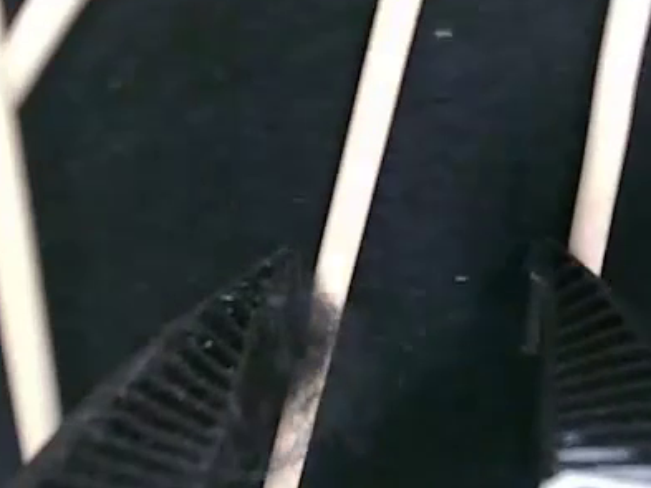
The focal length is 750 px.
more distant: pixel <120, 465> or pixel <534, 257> - pixel <534, 257>
distance from camera to pixel <267, 356> - 11.2 cm
pixel <416, 333> camera range - 12.5 cm
